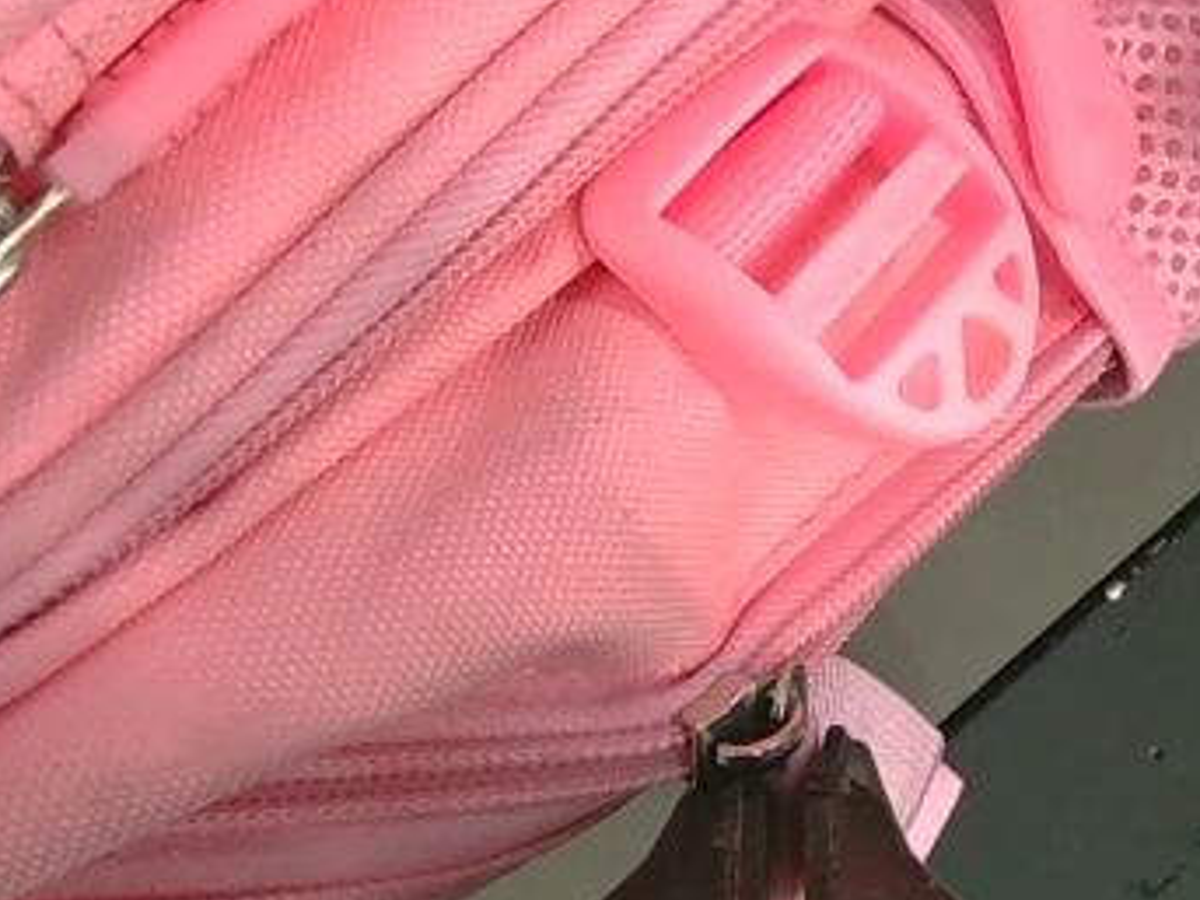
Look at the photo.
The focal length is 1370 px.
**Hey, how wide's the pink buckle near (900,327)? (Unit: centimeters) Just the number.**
3.8

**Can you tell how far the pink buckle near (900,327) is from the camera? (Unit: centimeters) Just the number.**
11.6

